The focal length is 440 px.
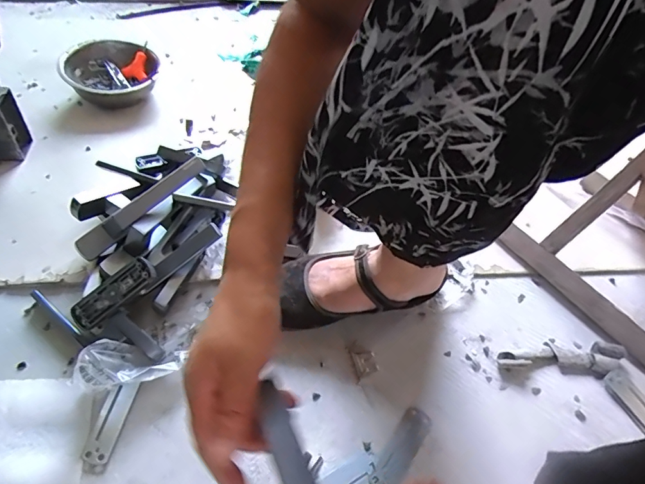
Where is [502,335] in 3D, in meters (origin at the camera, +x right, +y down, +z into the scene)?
(0.220, 0.115, 0.558)

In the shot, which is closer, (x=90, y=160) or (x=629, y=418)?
(x=629, y=418)

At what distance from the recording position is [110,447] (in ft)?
1.350

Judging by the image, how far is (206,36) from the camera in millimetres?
1112

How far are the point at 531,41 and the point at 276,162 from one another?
16.9cm

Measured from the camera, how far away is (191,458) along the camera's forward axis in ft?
1.364

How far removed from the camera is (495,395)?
50.4cm

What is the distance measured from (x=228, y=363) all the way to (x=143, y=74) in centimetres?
77.4

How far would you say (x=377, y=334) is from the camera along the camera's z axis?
0.541 m

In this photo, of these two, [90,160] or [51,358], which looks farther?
[90,160]

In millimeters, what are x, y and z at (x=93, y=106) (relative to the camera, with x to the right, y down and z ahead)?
(-421, -248, 766)

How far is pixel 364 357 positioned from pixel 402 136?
0.296m

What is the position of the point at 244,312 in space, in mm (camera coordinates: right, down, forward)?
(-50, 45, 274)

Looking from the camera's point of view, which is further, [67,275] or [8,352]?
[67,275]

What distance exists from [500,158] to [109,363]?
0.397 metres

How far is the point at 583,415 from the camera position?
49.8cm

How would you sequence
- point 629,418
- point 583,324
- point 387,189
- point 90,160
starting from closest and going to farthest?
point 387,189
point 629,418
point 583,324
point 90,160

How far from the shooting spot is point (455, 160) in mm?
283

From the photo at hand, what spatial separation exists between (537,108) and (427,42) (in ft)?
0.208

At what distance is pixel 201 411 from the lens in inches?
10.59

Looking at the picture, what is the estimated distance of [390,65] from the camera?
24.9 cm

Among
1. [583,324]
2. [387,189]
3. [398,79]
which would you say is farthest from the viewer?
[583,324]

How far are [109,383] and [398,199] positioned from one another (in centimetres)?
33.1
